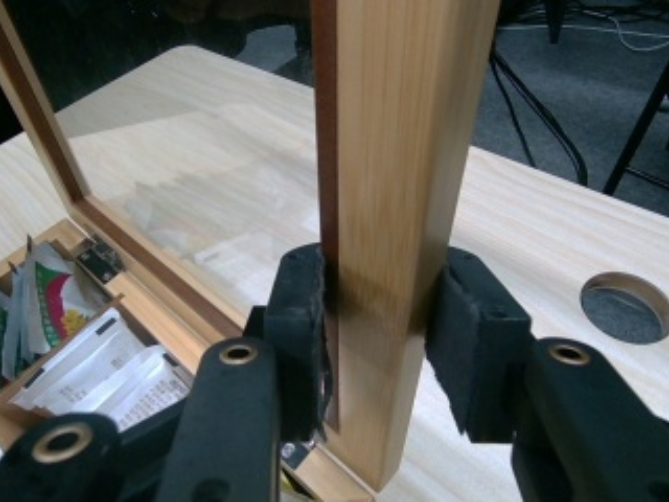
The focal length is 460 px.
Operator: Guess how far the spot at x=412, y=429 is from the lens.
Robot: 237 millimeters
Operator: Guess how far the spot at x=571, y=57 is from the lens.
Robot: 1544 millimeters
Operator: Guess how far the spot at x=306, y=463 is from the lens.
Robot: 163 millimeters
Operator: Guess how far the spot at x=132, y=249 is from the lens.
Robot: 221 millimeters
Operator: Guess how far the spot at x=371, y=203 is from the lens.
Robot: 75 millimeters
